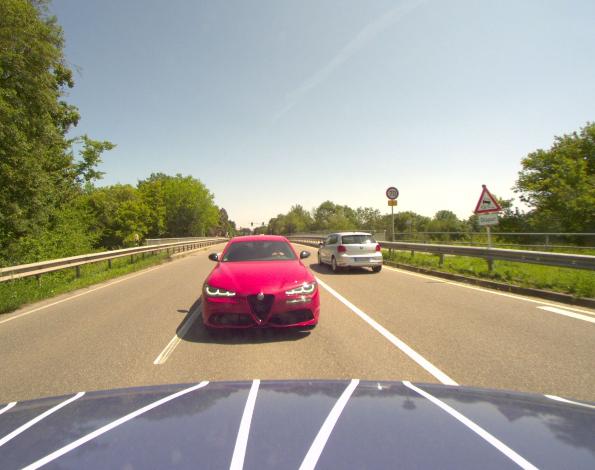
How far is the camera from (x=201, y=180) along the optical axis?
215ft

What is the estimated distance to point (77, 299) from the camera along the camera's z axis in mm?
6943

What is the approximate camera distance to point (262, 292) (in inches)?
161

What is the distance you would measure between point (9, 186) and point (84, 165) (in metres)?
11.5

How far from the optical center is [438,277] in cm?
986

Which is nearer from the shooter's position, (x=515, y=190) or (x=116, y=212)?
(x=515, y=190)

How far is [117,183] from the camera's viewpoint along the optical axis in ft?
191

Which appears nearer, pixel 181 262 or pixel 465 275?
pixel 465 275

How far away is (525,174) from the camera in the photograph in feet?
97.0

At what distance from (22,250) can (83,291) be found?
123 inches

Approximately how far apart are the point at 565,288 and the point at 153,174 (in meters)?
74.3

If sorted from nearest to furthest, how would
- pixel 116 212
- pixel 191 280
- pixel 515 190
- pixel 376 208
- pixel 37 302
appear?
pixel 37 302
pixel 191 280
pixel 515 190
pixel 116 212
pixel 376 208

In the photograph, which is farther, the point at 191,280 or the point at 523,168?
the point at 523,168

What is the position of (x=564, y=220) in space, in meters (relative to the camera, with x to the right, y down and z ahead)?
(15.75, -0.91, 20.12)

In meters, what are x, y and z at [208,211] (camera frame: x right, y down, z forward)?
(-18.84, -4.96, 58.60)

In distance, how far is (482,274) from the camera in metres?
9.33

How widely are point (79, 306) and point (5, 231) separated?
5.00 metres

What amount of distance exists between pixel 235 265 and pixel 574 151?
29.7 m

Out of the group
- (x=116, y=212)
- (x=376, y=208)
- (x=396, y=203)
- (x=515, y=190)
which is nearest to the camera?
(x=396, y=203)

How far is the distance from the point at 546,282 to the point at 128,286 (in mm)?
11030

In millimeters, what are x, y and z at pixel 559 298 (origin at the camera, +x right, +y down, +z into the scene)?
(5256, 1302, 6825)

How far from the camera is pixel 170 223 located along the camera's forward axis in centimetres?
6005

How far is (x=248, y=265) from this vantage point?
21.5 ft
